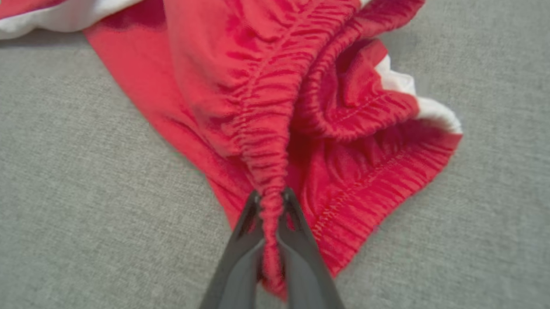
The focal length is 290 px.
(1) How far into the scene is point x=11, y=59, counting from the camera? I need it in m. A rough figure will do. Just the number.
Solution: 0.19
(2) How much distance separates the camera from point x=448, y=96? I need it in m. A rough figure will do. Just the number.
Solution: 0.13
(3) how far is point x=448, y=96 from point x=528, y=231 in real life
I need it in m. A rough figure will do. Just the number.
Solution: 0.06
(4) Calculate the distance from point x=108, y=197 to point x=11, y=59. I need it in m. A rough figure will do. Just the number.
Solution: 0.15
